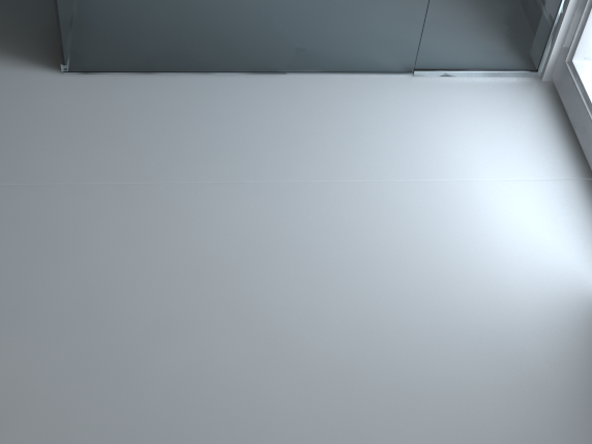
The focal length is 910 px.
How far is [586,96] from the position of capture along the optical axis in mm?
2090

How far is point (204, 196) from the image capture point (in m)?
1.93

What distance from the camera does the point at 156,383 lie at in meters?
1.64

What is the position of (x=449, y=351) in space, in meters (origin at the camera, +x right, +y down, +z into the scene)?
(0.29, 0.24, 1.73)

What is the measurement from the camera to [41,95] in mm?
2095

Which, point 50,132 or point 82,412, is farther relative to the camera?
point 50,132

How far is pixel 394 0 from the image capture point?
6.80 feet

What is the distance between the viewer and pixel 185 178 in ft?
6.44

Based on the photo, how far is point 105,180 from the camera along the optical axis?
194 centimetres

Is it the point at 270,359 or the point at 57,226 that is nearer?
the point at 270,359

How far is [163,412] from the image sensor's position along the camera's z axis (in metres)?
1.60

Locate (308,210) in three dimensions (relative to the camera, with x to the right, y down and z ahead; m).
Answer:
(0.03, -0.02, 1.93)

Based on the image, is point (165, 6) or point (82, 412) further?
point (165, 6)

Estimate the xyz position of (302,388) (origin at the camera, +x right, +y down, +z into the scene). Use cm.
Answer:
(1, 30, 165)

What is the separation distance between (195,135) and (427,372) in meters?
0.75

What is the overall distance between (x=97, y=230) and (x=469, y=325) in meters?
0.76

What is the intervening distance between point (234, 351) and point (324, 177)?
48 centimetres

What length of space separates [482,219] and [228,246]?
55cm

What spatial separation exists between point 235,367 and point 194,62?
32.1 inches

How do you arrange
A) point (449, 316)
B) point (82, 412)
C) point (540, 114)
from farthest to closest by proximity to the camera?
point (540, 114), point (449, 316), point (82, 412)

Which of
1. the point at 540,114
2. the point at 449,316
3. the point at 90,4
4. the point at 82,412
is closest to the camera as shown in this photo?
the point at 82,412

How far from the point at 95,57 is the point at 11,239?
52 cm

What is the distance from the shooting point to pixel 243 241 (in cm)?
186
